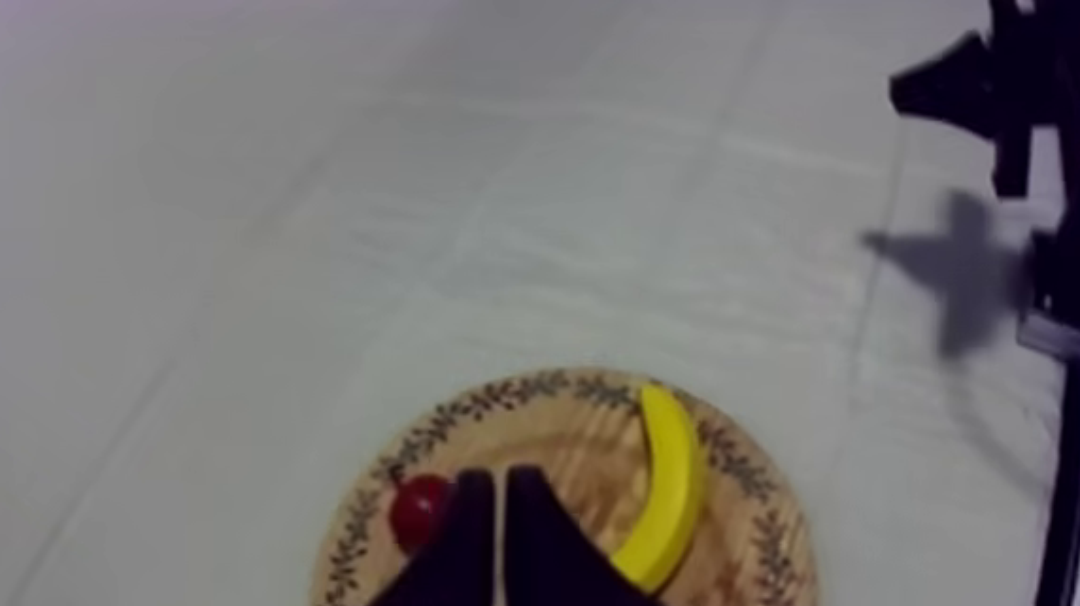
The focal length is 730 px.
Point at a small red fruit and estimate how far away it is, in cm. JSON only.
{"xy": [420, 491], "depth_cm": 46.9}
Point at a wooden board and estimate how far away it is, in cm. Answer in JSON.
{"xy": [552, 418], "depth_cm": 52.6}
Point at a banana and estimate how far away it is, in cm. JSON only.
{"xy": [654, 548], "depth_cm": 42.0}
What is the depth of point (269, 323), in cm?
66.4
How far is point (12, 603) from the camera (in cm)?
54.6
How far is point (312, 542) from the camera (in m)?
0.521
